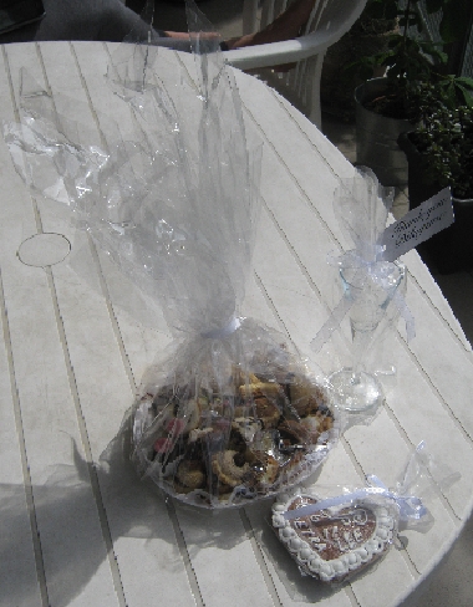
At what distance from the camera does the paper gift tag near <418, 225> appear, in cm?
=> 95.3 cm
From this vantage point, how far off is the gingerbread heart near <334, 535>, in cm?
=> 91.2 cm
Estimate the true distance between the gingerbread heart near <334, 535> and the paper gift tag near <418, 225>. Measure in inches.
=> 10.8 in
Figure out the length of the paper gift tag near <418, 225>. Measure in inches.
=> 2.9 in
